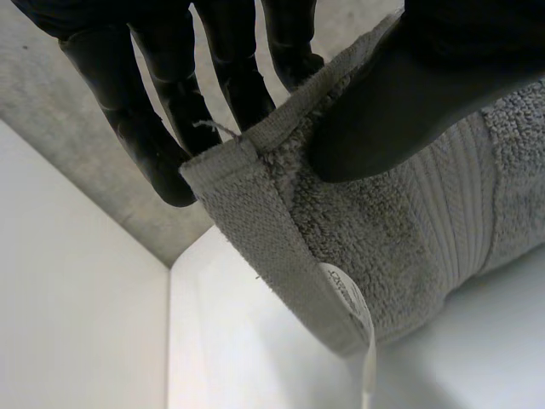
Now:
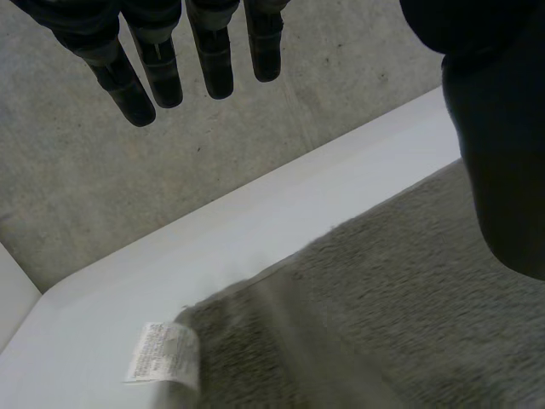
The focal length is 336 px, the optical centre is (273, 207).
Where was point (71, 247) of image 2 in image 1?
[179, 229]
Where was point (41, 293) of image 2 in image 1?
[169, 268]
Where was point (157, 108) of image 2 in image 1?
[218, 101]
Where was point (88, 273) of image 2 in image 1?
[200, 245]
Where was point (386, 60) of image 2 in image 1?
out of view
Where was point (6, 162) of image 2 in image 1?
[118, 175]
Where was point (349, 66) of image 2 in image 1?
[372, 13]
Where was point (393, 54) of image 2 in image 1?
out of view
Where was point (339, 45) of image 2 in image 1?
out of view
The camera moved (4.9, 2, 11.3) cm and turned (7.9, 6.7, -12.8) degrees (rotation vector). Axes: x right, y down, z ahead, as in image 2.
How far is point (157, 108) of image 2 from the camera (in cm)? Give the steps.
In image 1: (218, 101)
Lens distortion: small
With the camera's turn undone = (218, 101) rotated by (-7.9, -6.7, 12.8) degrees = (199, 134)
Disparity in x = 199 − 157 = 42 px
Pixels from centre = 199 − 273 = -74 px
Depth = (focal length × move right − pixels from centre × move ahead) / disparity = (336 × 4.9 − (-74) × 11.3) / 42 = (1646.4 − (-836.2)) / 42 = 2482.6 / 42 = 59.1 cm
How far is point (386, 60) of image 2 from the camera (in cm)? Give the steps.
In image 1: out of view, so can't triangulate
Depth ≈ 70.8 cm
